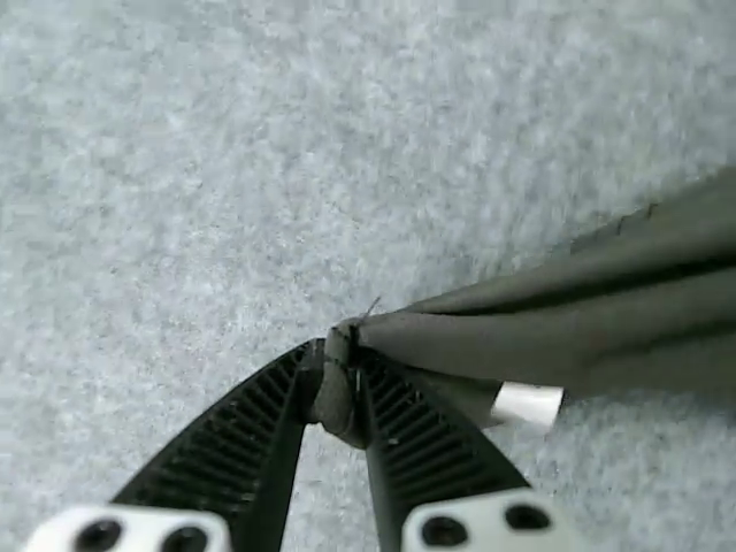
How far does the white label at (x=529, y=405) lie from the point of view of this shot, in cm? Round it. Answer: ~15 centimeters
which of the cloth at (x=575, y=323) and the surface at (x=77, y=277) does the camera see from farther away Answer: the surface at (x=77, y=277)
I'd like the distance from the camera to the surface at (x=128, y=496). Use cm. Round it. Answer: ~8 centimeters
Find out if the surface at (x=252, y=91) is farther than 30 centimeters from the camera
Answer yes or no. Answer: no
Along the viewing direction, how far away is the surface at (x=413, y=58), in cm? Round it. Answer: ~15 centimeters
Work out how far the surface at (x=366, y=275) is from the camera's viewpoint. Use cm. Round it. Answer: ~17 centimeters
